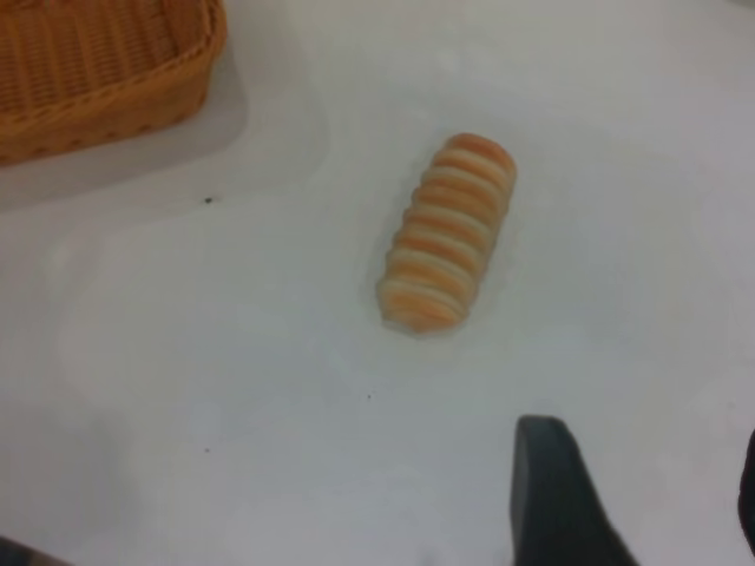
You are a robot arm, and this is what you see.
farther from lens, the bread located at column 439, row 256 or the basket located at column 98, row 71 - The basket.
